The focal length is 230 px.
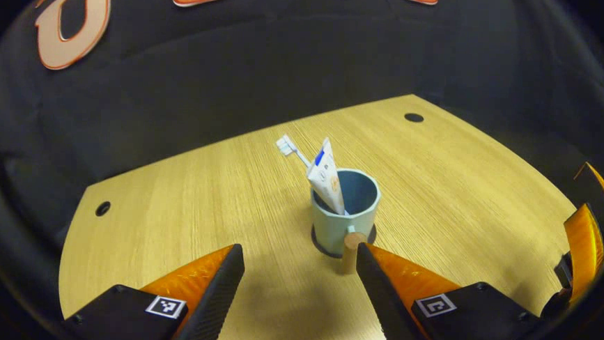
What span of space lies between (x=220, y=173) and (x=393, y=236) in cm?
34.2

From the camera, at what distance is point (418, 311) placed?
2.51 inches

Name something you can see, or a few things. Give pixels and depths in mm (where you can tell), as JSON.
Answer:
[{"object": "white toothbrush", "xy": [287, 146]}, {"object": "white toothpaste tube", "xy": [324, 175]}, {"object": "wooden desktop", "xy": [202, 215], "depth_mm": 350}, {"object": "dark round coaster", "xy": [318, 246]}, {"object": "pale blue cup", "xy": [342, 221]}]

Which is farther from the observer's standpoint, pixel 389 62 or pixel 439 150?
pixel 389 62

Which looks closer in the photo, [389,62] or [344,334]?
[344,334]

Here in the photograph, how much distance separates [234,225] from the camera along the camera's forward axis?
33.0cm

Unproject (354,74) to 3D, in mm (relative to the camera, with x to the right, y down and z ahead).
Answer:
(133, -273, 507)

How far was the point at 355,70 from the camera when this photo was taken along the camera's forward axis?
49.6 centimetres

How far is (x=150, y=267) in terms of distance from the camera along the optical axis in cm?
27.2

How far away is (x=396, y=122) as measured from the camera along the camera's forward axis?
50.7 centimetres

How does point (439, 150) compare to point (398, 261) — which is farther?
point (439, 150)

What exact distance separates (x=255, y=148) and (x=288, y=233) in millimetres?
252

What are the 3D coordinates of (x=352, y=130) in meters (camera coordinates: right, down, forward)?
(0.116, -0.103, 0.500)

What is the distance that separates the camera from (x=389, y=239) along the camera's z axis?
0.277 metres

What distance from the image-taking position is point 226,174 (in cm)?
42.8

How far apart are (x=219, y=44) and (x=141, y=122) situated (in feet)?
0.875

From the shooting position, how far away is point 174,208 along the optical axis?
0.369 metres

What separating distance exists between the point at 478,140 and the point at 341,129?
35.8cm
